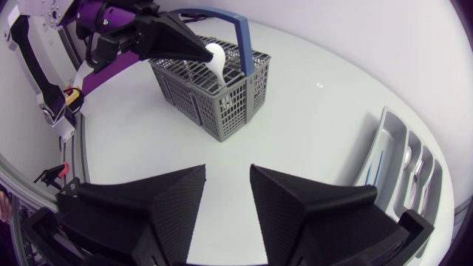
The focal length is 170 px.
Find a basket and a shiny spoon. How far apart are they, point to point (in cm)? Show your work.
Basket: pixel (222, 103), depth ≈ 24.7 cm
Shiny spoon: pixel (215, 57), depth ≈ 19.3 cm
Difference across the image ≈ 5.2 cm
Depth difference = 24.7 - 19.3 = 5.4 cm
Distance = sqrt(difference across the image^2 + depth difference^2) = sqrt(5.2^2 + 5.4^2) = 7.5 cm
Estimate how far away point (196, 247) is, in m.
0.199
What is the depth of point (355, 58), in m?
0.476
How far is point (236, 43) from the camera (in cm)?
59.7
